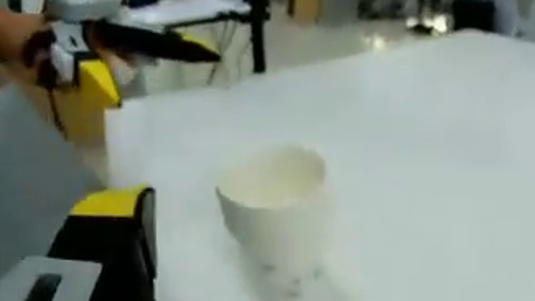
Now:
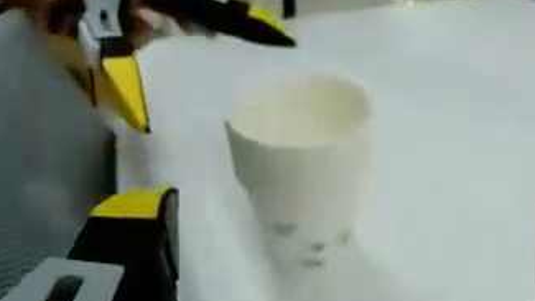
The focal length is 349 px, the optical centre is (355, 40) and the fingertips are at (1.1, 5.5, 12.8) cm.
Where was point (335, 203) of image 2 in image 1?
[306, 247]
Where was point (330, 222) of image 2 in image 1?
[302, 262]
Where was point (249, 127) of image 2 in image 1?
[233, 192]
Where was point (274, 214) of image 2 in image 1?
[255, 256]
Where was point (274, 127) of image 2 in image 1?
[253, 191]
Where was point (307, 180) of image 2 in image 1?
[281, 232]
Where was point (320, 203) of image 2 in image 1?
[293, 248]
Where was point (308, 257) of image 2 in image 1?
[287, 288]
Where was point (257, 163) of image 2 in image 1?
[241, 220]
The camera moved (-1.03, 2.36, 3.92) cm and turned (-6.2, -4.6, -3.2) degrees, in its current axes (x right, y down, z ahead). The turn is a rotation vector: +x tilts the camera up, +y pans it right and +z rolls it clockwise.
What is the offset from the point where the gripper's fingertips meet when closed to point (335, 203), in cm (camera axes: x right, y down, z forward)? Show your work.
Same point in image 1: (306, 247)
Lens distortion: too large to triangulate
Depth ≈ 15.5 cm
Right of the camera ≈ -0.9 cm
Down from the camera ≈ 7.9 cm
From the fingertips = (right, down, depth) - fingertips = (-0.9, 7.9, 15.5) - (1.1, 5.5, 12.8) = (-2.0, 2.4, 2.7) cm
Between the fingers? no
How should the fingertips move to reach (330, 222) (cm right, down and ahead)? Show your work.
Same point in image 1: (302, 262)
Lens distortion: too large to triangulate
Depth ≈ 16.1 cm
Right of the camera ≈ -1.3 cm
Down from the camera ≈ 9.3 cm
From the fingertips = (right, down, depth) - fingertips = (-1.3, 9.3, 16.1) - (1.1, 5.5, 12.8) = (-2.4, 3.8, 3.3) cm
Between the fingers? no
